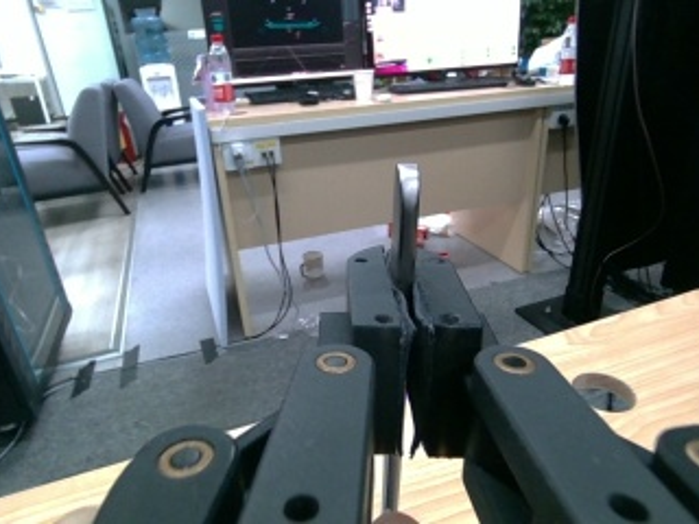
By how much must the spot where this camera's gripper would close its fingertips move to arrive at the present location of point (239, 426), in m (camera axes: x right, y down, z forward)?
(-0.307, 0.437, 1.164)

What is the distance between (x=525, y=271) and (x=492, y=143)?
1.959 feet

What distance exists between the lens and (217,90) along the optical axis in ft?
4.799

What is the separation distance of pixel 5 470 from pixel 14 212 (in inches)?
28.35

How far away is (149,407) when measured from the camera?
1368 millimetres

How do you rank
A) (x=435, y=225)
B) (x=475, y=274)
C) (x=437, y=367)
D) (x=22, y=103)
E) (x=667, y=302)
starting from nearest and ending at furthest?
(x=437, y=367) < (x=667, y=302) < (x=475, y=274) < (x=435, y=225) < (x=22, y=103)

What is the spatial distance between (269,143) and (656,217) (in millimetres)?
1172

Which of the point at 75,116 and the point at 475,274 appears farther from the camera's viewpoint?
the point at 75,116

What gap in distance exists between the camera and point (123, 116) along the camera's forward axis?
3.502 metres

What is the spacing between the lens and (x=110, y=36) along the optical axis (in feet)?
13.348

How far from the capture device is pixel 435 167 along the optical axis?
1.678 m

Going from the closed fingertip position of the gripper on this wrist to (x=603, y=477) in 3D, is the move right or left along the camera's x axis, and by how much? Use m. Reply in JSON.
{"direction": "right", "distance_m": 0.017}

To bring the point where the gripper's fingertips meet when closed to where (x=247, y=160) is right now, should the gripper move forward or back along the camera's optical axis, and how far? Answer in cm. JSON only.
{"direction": "forward", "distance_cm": 130.0}

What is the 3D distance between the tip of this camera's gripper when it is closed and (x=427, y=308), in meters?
0.028

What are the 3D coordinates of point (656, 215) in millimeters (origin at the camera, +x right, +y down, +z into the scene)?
(910, -139, 1389)

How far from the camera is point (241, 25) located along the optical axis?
164.8 cm

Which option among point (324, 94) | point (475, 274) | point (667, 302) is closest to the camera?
point (667, 302)

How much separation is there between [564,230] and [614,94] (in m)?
0.989

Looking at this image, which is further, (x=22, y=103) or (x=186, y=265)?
(x=22, y=103)

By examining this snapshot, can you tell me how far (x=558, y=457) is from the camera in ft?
0.178

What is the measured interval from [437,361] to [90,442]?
4.744 ft

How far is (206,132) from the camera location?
4.503ft

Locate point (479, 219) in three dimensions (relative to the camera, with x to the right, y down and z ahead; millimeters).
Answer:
(611, -200, 2224)

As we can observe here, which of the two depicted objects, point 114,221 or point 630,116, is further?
point 114,221

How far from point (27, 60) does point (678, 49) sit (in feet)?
14.887

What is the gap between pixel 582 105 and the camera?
55.23 inches

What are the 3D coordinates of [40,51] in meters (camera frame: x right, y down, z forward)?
(-2.545, -1.738, 3.888)
